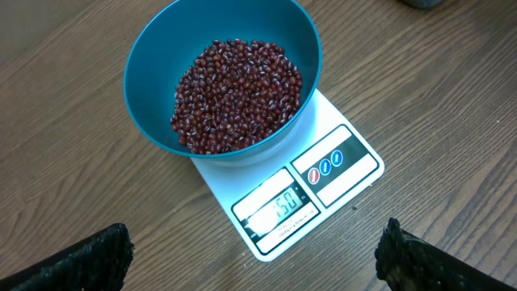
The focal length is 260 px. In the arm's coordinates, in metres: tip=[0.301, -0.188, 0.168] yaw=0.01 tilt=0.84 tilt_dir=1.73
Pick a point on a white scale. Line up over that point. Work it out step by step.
White scale: at (284, 188)
Spot straight below the gripper: (286, 244)
Offset right in the image ≈ 0.001 m
Offset up in the image ≈ 0.051 m
Image right, in the arm's axes = (cos(yaw), sin(yaw)) = (cos(0.01), sin(0.01)) = (1.000, 0.010)
Image up, in the arm's axes = (-sin(yaw), cos(yaw)) = (-0.010, 1.000)
Move = offset right × image right + offset up × image up = 0.001 × (1.000, 0.010) + 0.051 × (-0.010, 1.000) = (0.000, 0.051) m
Target = tip + move = (0.301, -0.188) + (0.000, 0.051) = (0.301, -0.137) m
Distance to move = √(0.000² + 0.051²) = 0.051 m
Lined up to begin with (within 0.02 m)? 0.051 ≥ 0.02, so no
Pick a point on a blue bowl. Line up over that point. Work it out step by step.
Blue bowl: at (195, 21)
Spot straight below the gripper: (286, 244)
Offset right in the image ≈ -0.079 m
Offset up in the image ≈ 0.205 m
Image right, in the arm's axes = (cos(yaw), sin(yaw)) = (cos(0.01), sin(0.01)) = (1.000, 0.010)
Image up, in the arm's axes = (-sin(yaw), cos(yaw)) = (-0.010, 1.000)
Move = offset right × image right + offset up × image up = -0.079 × (1.000, 0.010) + 0.205 × (-0.010, 1.000) = (-0.081, 0.204) m
Target = tip + move = (0.301, -0.188) + (-0.081, 0.204) = (0.220, 0.016) m
Distance to move = √((-0.081)² + 0.204²) = 0.219 m
Lined up to begin with (within 0.02 m)? 0.219 ≥ 0.02, so no
